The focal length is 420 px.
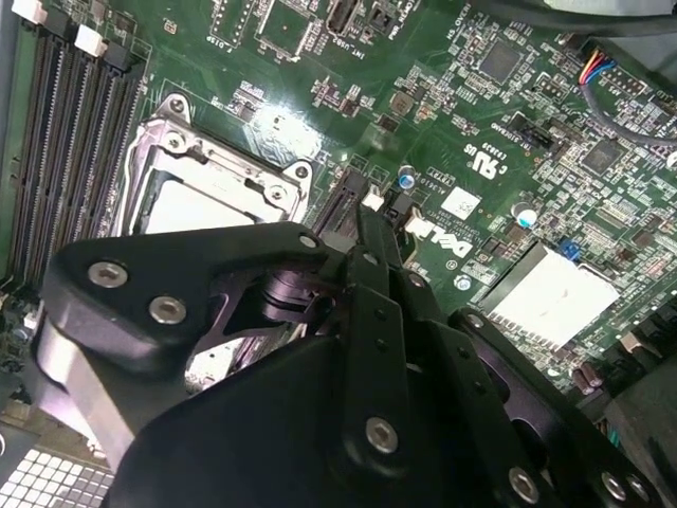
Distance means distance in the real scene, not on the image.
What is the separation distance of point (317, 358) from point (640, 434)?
0.183m

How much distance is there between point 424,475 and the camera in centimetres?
6.7

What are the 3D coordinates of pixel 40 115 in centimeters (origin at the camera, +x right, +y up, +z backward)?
(-12.1, 5.5, -17.0)

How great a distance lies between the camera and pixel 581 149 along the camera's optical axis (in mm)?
167

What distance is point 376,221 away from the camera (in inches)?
6.21

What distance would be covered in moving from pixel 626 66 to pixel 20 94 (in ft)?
0.763

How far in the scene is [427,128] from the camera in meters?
0.166

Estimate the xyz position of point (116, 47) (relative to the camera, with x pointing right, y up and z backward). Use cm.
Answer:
(-7.5, 7.0, -14.2)

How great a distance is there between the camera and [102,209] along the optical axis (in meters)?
0.193

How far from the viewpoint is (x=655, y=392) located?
0.188m

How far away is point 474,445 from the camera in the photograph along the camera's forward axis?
7.1cm

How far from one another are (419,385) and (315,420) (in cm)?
3.0

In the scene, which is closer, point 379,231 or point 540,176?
point 379,231

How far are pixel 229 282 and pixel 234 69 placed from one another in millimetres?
100

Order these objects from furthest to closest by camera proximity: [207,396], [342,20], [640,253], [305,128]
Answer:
[640,253]
[305,128]
[342,20]
[207,396]

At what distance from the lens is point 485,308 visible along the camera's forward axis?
20.6cm

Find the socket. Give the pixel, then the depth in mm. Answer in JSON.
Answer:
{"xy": [213, 180], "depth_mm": 176}

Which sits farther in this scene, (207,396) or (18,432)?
(18,432)
